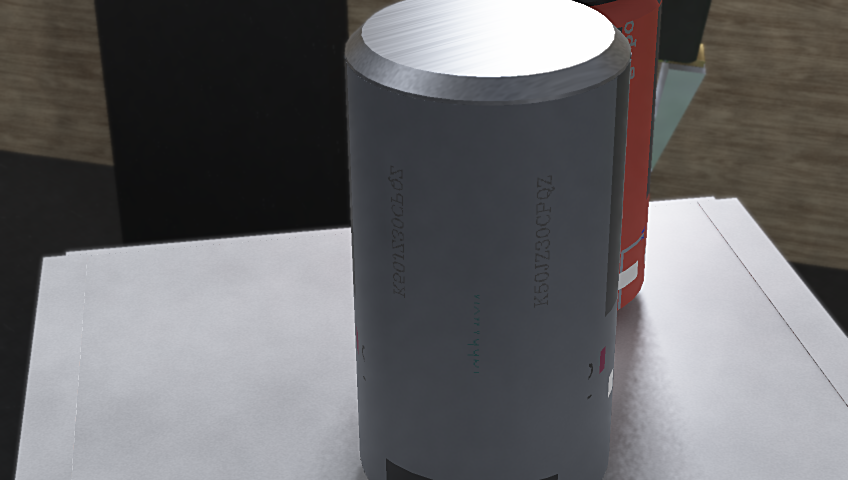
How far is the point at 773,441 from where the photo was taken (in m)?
0.41

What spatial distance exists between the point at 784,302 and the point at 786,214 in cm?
271.0

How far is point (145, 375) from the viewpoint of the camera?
17.39 inches

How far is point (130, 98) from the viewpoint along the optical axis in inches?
113.38

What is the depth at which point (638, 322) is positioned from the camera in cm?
46.5

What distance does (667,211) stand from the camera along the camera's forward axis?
532mm

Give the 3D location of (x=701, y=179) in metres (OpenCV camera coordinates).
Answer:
(0.580, -0.126, 3.133)

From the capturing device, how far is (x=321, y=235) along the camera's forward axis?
0.52 m

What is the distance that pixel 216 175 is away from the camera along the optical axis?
2722 mm

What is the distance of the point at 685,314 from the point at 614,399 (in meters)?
0.05

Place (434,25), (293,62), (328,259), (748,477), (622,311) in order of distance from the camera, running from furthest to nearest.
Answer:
(293,62) → (328,259) → (622,311) → (748,477) → (434,25)

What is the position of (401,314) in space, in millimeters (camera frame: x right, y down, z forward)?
(-5, 17, 350)

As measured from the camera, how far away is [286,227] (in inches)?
102.13

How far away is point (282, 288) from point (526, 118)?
184 mm

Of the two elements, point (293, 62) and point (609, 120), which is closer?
point (609, 120)

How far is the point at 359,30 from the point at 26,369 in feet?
8.50

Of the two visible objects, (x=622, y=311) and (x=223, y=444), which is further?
(x=622, y=311)
